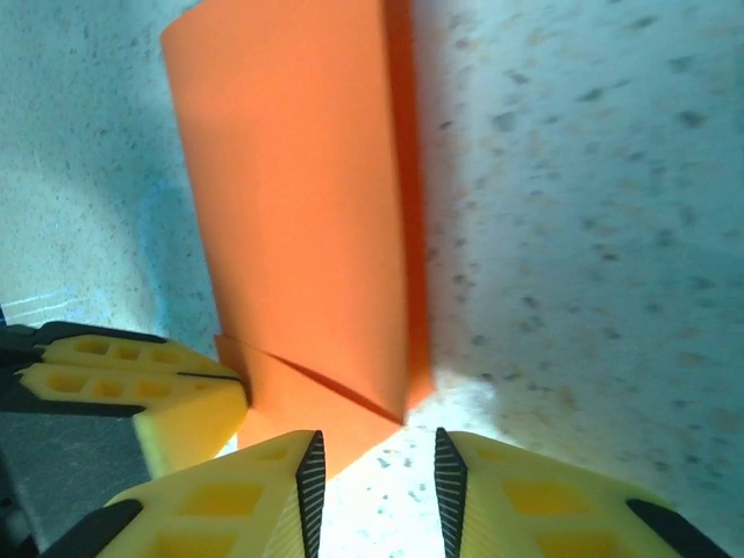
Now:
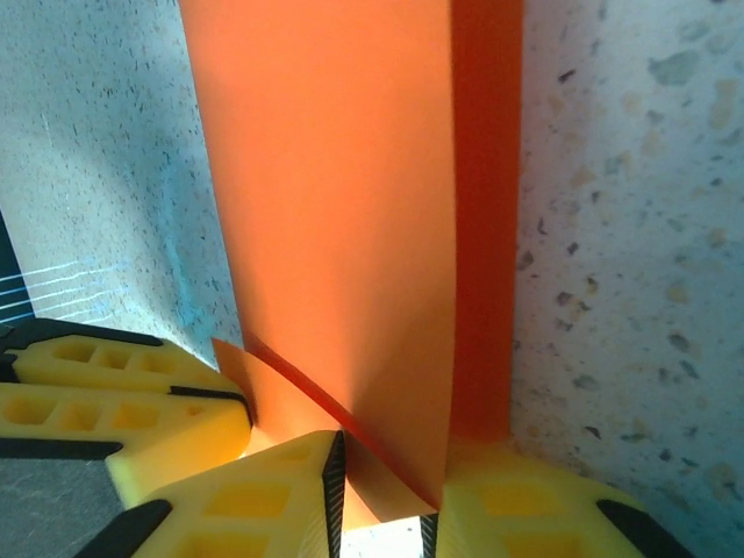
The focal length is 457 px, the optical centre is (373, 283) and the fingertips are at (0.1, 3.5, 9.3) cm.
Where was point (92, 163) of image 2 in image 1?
[84, 194]
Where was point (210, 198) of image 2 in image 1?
[194, 220]
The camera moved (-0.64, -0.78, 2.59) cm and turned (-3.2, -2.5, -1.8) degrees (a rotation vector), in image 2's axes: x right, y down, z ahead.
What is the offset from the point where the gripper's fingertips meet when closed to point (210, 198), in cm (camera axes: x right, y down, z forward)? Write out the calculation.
Match in image 1: (194, 220)
Lens distortion: small
With the camera's turn undone = (194, 220) rotated by (3.2, 2.5, 1.8) degrees = (217, 190)
Disparity in y = 190 - 198 = -8 px, too small to triangulate
Estimated depth ≈ 13.9 cm
Right of the camera = (x - centre x) · depth / focal length = (210 - 373) · 13.9 / 457 = -5.0 cm
Down from the camera = (y - centre y) · depth / focal length = (198 - 283) · 13.9 / 457 = -2.6 cm
Offset = (right, down, depth) - fingertips = (-5.0, -2.6, 13.9) - (0.1, 3.5, 9.3) = (-5.1, -6.1, 4.6) cm
Between the fingers? no
